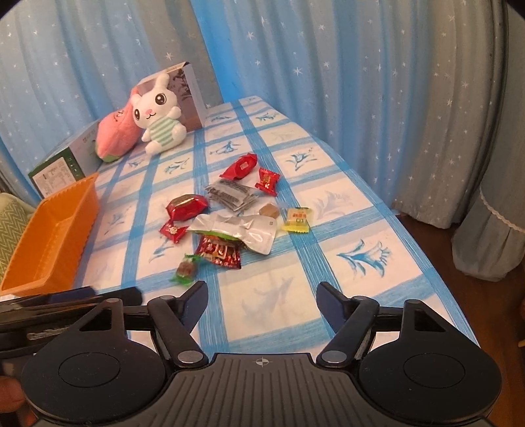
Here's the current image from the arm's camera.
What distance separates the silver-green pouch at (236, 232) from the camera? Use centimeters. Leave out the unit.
28.9
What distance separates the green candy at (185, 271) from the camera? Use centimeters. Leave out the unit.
27.3
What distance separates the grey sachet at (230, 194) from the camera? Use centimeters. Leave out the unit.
34.6
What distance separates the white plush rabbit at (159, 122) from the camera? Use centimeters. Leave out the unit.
50.4
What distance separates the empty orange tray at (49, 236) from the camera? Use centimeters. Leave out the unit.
41.3
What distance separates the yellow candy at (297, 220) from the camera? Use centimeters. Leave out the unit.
29.6
